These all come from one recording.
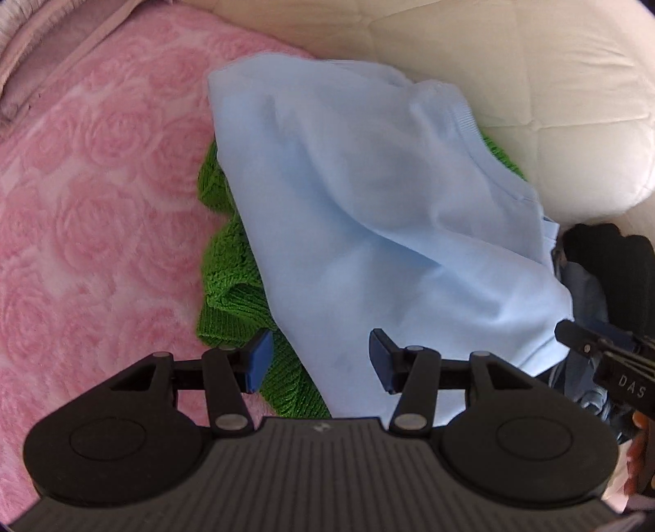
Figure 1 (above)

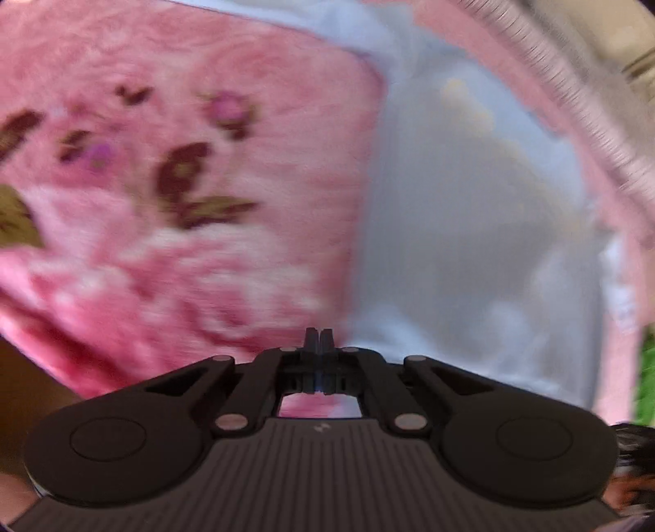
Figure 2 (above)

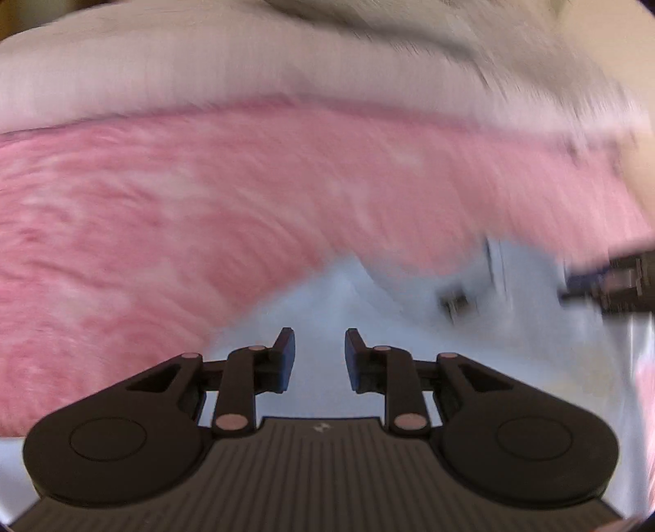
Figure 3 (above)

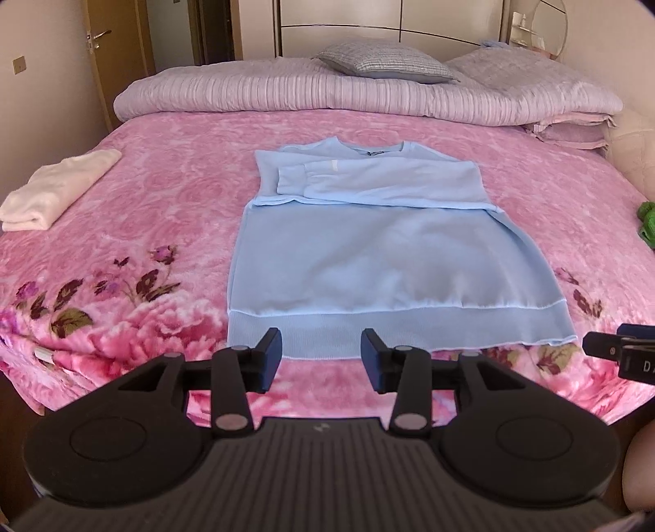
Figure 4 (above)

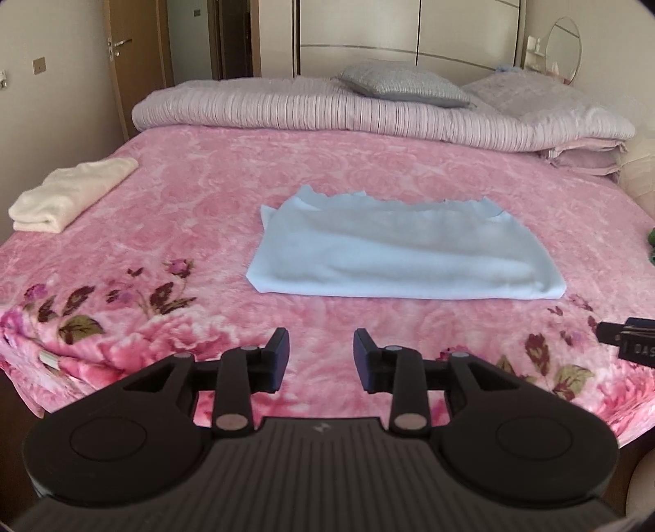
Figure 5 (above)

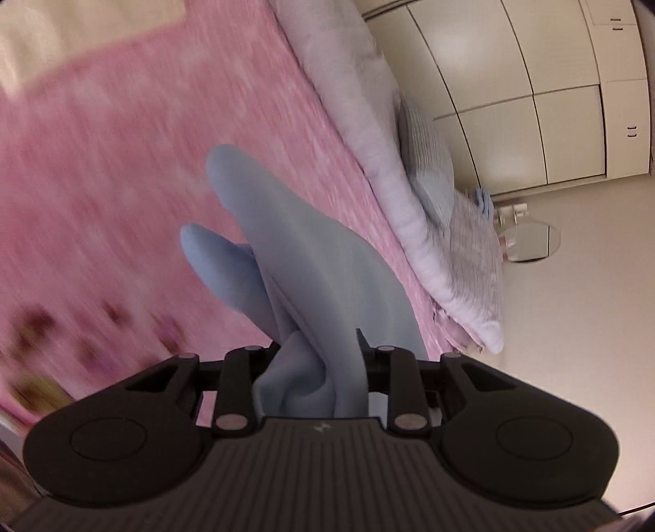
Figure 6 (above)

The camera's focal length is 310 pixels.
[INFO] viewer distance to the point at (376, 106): 0.741 m
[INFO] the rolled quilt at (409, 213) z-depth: 0.898 m
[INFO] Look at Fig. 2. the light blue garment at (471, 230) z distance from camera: 0.229 m
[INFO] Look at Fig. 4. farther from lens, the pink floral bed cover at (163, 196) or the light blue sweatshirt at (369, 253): the pink floral bed cover
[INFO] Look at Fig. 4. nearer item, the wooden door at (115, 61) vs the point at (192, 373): the point at (192, 373)
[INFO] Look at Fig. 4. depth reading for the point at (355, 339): 0.308 m
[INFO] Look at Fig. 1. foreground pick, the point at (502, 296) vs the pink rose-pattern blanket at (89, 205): the point at (502, 296)
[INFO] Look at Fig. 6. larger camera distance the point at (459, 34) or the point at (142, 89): the point at (459, 34)
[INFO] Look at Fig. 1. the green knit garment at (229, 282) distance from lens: 0.209 m
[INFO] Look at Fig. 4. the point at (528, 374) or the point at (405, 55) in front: the point at (528, 374)
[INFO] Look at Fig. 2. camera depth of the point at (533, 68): 0.490 m
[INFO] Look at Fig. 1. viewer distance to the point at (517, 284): 0.197 m
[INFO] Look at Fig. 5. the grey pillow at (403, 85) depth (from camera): 0.845 m
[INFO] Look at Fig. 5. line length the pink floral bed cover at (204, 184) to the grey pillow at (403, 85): 0.696 m
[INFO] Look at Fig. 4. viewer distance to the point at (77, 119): 1.216 m
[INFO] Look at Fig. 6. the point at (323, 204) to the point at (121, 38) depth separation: 0.395 m
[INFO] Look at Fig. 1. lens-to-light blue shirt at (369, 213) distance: 0.198 m
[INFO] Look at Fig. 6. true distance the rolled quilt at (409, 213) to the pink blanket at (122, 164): 0.794 m
